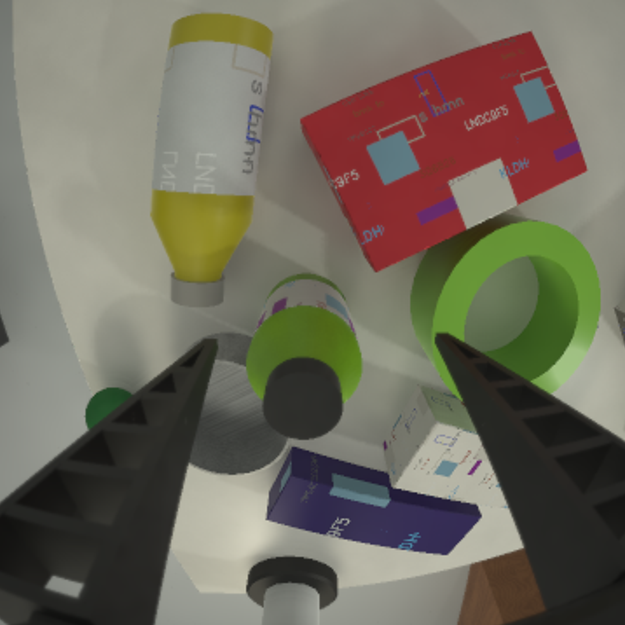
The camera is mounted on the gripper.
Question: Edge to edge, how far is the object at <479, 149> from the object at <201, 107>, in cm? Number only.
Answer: 2.0

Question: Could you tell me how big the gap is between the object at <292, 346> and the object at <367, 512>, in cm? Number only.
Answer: 7.5

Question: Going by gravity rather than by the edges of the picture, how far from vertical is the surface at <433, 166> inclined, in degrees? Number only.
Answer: 90

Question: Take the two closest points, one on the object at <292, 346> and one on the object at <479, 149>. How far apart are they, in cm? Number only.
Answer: 2.4

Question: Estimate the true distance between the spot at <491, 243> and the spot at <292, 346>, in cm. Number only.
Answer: 11.1

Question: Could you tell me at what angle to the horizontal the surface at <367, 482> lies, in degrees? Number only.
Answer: 90

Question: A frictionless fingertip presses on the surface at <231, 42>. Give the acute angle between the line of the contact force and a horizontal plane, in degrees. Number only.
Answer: 65

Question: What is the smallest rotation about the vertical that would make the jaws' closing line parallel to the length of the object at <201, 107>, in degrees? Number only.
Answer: 82

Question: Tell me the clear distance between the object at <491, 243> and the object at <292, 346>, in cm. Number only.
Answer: 3.9

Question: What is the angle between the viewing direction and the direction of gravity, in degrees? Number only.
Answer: 19

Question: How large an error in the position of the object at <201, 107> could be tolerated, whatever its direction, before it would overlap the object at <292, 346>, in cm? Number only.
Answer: 2.2

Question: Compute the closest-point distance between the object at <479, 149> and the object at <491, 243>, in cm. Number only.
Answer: 0.7

